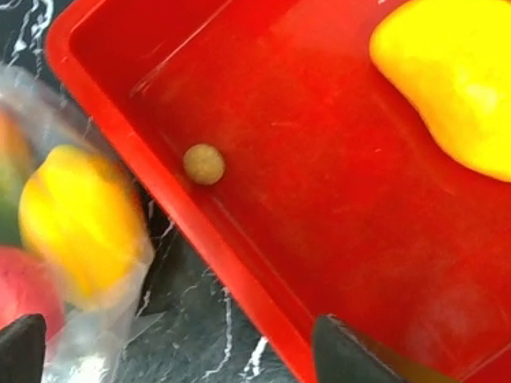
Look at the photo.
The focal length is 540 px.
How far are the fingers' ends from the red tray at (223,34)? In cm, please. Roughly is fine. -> 24 cm
